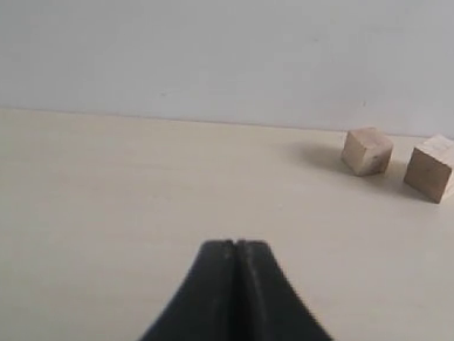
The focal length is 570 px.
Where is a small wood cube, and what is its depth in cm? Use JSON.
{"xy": [440, 164], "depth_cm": 63.1}
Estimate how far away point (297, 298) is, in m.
0.093
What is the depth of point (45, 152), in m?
0.644
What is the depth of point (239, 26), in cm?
66.3
